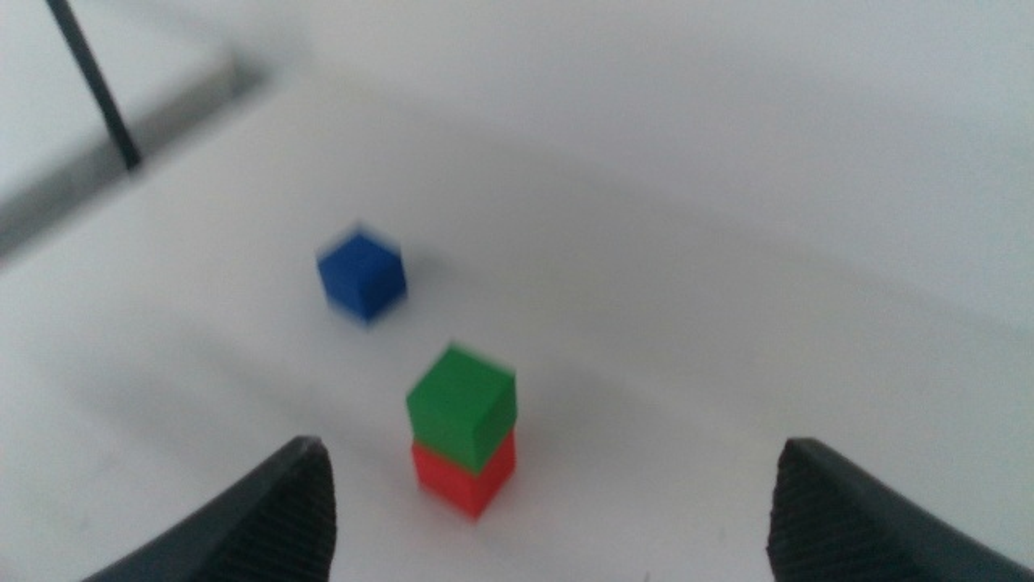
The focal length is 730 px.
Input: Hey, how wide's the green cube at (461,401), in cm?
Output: ~6.6 cm
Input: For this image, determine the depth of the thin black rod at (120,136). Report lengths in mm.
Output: ~769 mm
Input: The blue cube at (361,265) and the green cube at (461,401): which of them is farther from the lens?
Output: the blue cube
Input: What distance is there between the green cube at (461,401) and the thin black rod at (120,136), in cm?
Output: ~55.2 cm
